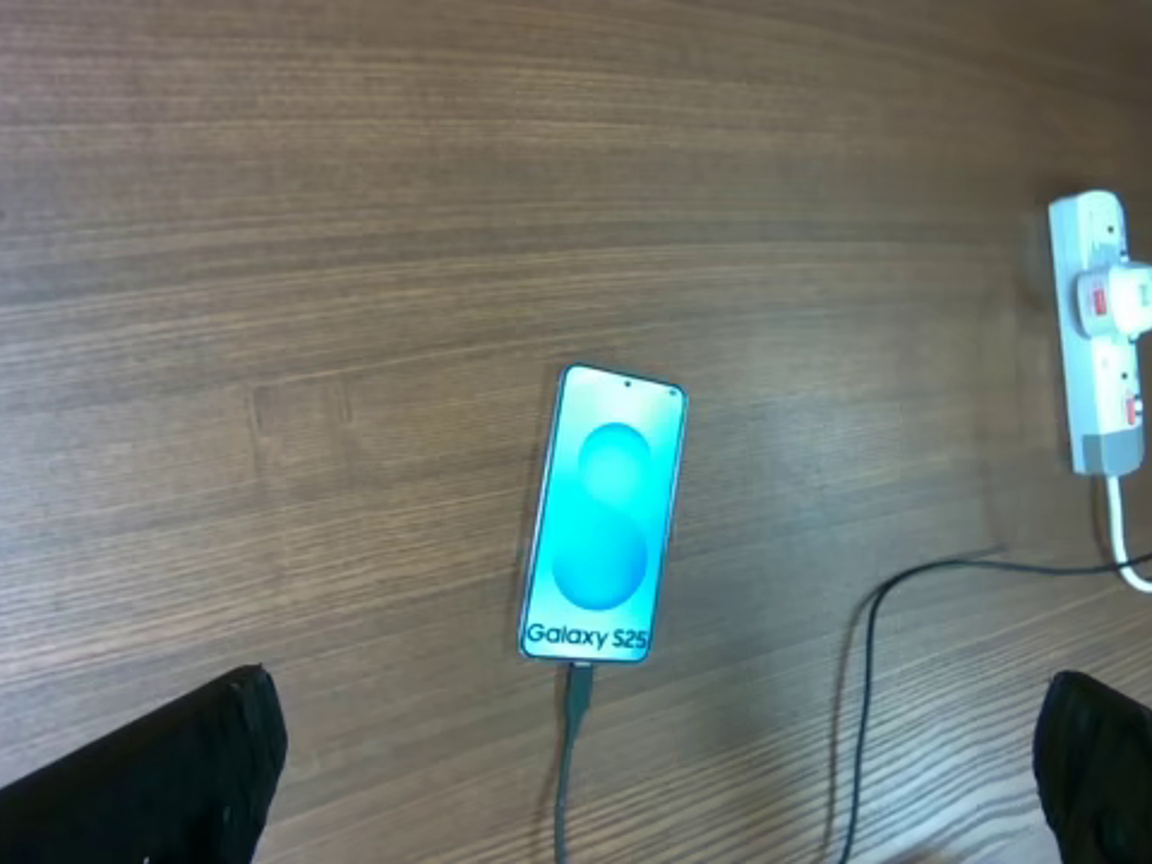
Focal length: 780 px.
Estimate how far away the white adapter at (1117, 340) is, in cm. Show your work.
Physical span ≈ 20.4 cm
Edge pixels: (1102, 190), (1131, 471)
Apparent span = sqrt((1131 - 1102)^2 + (471 - 190)^2) = 282 px
Distance from the camera = focal length * physical span / apparent span = 780 * 20.4 / 282 = 56.4 cm
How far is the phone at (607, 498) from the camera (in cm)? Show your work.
Physical span ≈ 14.3 cm
Edge pixels: (581, 660), (627, 376)
Apparent span = sqrt((627 - 581)^2 + (660 - 376)^2) = 288 px
Distance from the camera = focal length * physical span / apparent span = 780 * 14.3 / 288 = 38.7 cm
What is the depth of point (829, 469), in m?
0.465
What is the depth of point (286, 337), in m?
0.332
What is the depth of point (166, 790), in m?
0.074
